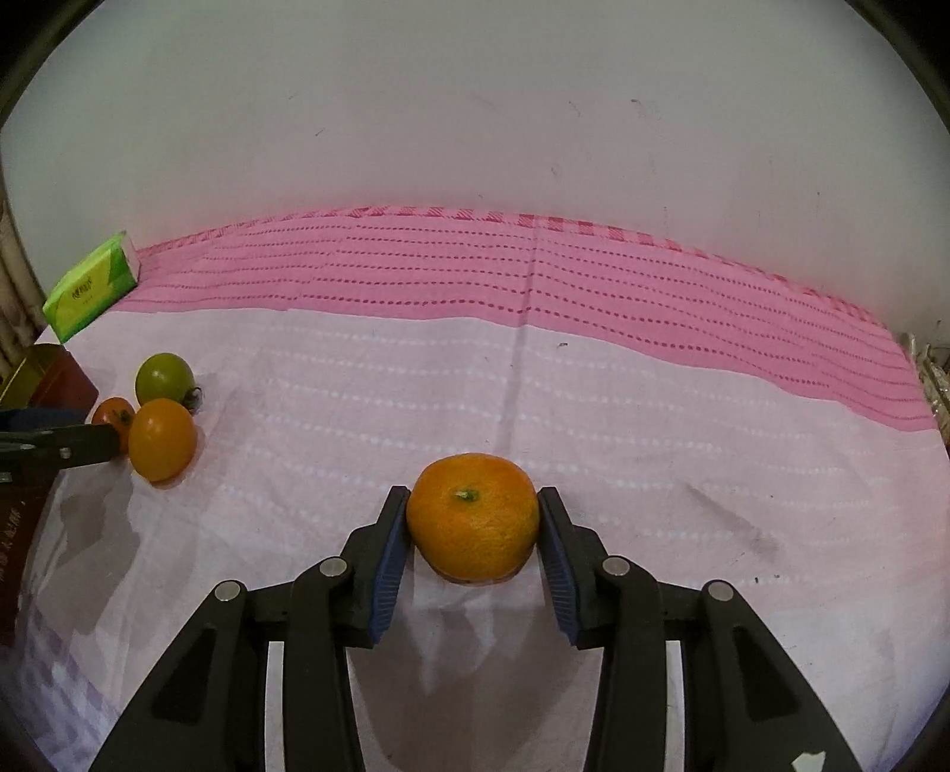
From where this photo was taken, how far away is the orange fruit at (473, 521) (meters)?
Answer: The camera is 0.094 m from the orange fruit at (473, 521).
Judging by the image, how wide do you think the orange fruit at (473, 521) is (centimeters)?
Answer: My estimate is 3.8 cm.
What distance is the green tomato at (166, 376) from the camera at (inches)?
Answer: It's about 5.3 in away.
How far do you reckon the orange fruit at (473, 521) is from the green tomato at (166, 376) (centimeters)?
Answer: Roughly 16.2 cm.
